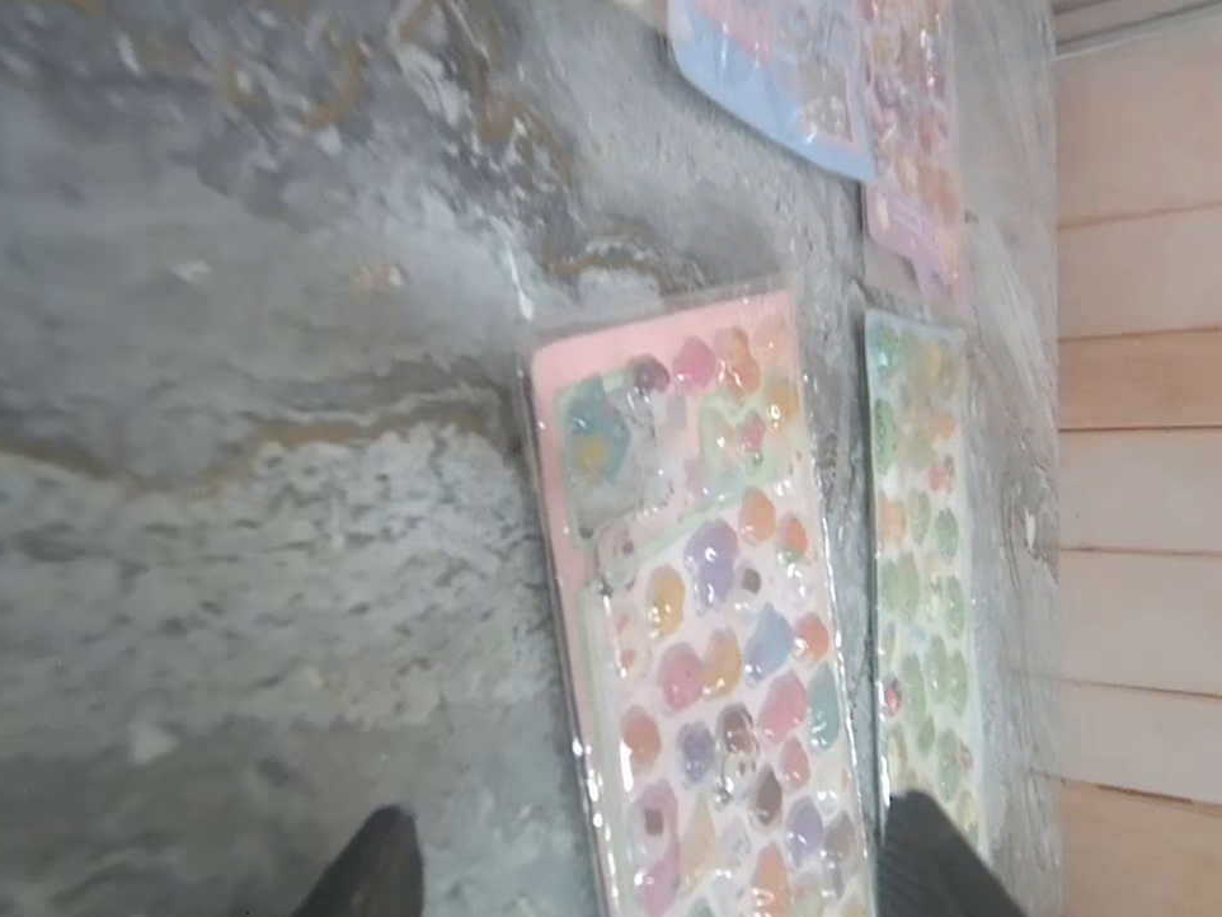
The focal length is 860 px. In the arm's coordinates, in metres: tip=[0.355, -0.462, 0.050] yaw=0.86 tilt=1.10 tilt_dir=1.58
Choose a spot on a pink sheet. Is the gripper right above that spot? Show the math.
Pink sheet: pixel (708, 628)
Going straight down, the gripper lands at: (464, 788)
Error right in the picture ≈ 0.060 m
Error up in the picture ≈ 0.012 m
Picture right, in the arm's axes = (cos(yaw), sin(yaw)) = (cos(0.86), sin(0.86)) = (0.652, 0.758)
Picture up, in the arm's axes = (-sin(yaw), cos(yaw)) = (-0.758, 0.652)
Move = error right × picture right + error up × picture up = 0.060 × (0.652, 0.758) + 0.012 × (-0.758, 0.652) = (0.030, 0.053) m
Target = tip + move = (0.355, -0.462) + (0.030, 0.053) = (0.385, -0.409) m
Length of the move = √(0.030² + 0.053²) = 0.061 m
Lined up (within 0.02 m)? 0.061 ≥ 0.02, so no
